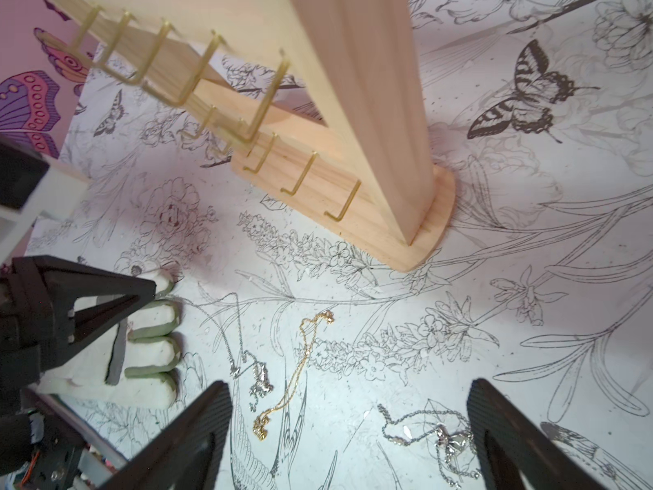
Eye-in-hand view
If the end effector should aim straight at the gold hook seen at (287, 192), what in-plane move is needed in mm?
left by 62 millimeters and up by 5 millimeters
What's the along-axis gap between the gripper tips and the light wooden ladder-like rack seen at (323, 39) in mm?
13 millimeters
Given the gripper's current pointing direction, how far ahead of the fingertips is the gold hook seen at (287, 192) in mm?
203 millimeters
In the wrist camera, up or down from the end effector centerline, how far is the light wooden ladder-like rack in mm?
up by 98 millimeters
